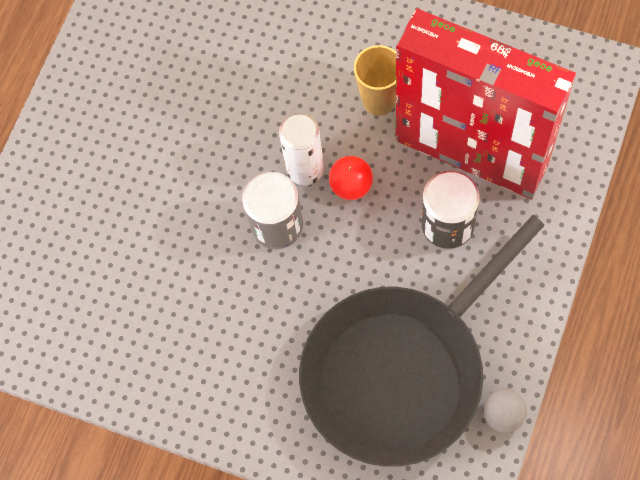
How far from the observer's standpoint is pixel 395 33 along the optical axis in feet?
6.04

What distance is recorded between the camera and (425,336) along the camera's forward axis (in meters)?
1.68

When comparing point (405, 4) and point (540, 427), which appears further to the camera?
point (540, 427)

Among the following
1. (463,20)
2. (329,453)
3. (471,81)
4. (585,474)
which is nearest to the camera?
(471,81)

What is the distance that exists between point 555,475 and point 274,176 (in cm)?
105.5

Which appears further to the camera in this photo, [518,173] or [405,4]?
[405,4]

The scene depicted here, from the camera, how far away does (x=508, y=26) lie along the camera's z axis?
1.83 m

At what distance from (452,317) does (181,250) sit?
391 mm

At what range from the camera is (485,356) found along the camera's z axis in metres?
1.67

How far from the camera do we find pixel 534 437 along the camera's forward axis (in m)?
2.43

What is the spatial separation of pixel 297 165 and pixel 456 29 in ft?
1.01

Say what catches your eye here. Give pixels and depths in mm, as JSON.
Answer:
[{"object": "cup", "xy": [377, 74], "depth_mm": 1779}]

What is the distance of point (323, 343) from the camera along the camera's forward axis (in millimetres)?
1668

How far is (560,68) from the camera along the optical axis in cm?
149.1

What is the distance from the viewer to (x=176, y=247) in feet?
5.73

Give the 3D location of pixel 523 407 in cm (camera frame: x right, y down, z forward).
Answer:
(26.1, 21.5, 159.7)

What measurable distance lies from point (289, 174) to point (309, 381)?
0.984 ft

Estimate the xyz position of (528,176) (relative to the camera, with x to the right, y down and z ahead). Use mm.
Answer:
(280, -85, 1675)
